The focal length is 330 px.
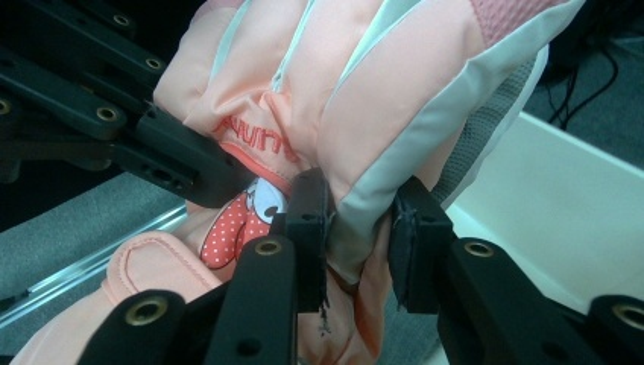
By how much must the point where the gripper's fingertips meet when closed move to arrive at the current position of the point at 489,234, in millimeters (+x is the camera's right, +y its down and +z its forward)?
(160, 47, 218)

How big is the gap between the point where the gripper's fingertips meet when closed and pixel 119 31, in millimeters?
104

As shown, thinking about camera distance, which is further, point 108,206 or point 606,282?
point 108,206

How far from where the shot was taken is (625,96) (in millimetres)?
1235

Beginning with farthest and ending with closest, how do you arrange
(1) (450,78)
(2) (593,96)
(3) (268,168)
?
(2) (593,96), (3) (268,168), (1) (450,78)

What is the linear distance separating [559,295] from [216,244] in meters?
0.320

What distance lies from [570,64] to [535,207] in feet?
4.635

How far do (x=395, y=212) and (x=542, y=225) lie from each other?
25.1 centimetres

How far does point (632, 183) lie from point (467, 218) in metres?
0.156

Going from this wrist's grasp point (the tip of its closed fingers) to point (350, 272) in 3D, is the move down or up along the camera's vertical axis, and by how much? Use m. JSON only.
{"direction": "down", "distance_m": 0.021}

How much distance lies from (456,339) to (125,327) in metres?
0.060

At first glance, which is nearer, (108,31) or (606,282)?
(108,31)

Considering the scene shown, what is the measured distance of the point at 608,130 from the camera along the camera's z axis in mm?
1154

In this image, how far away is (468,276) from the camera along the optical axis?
6.1 centimetres

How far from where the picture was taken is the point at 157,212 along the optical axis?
1.263 m

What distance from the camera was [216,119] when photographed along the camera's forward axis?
11.1 centimetres

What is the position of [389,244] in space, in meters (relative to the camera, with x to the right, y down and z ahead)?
(0.019, 0.017, 0.092)

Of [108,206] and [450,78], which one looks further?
[108,206]

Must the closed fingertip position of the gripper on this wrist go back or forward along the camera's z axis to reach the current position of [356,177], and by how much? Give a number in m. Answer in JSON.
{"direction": "back", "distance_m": 0.031}

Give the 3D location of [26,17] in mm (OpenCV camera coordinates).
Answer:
(-92, -51, 103)

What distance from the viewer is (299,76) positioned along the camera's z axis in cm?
9.1

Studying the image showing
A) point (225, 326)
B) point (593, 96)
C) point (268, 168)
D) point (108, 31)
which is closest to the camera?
point (225, 326)

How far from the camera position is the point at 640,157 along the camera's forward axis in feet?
3.514

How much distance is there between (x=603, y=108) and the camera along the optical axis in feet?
3.979

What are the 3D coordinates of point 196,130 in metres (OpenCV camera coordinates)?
(-0.042, -0.018, 0.111)

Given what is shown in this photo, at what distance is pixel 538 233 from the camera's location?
0.921 feet
